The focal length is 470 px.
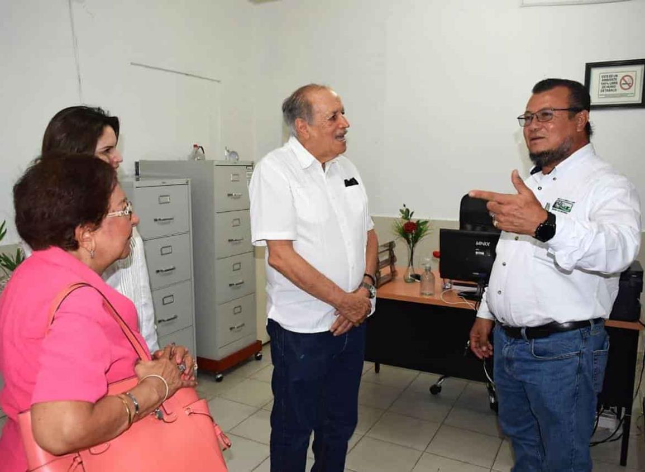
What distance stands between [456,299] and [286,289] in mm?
1301

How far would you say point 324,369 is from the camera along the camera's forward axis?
6.26 ft

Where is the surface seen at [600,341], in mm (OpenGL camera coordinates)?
(1023, -386, -1739)

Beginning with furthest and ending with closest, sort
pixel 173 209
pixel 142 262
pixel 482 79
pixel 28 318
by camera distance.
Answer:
pixel 482 79
pixel 173 209
pixel 142 262
pixel 28 318

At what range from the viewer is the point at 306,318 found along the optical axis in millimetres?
1878

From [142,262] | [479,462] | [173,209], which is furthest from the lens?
[173,209]

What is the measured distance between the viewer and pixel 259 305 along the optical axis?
413 cm

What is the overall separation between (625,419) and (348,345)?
1.64m

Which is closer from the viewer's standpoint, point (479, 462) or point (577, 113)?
point (577, 113)

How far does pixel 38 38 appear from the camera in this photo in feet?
9.64

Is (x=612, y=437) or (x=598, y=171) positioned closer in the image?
(x=598, y=171)

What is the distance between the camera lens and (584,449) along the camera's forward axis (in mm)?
1713

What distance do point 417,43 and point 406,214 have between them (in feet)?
4.94

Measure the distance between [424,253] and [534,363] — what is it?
256 centimetres

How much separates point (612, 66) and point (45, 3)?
398cm

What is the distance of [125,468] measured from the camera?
1.02 metres

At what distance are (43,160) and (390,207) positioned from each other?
3562 millimetres

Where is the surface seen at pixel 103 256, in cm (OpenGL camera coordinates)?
(-54, -5, -118)

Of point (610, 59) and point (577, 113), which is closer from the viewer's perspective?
point (577, 113)

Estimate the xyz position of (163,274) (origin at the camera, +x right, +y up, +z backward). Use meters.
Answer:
(-1.11, -0.27, -3.31)

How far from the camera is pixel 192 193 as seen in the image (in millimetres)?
3678

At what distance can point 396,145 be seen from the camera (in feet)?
14.2

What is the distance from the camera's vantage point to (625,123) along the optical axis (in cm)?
361
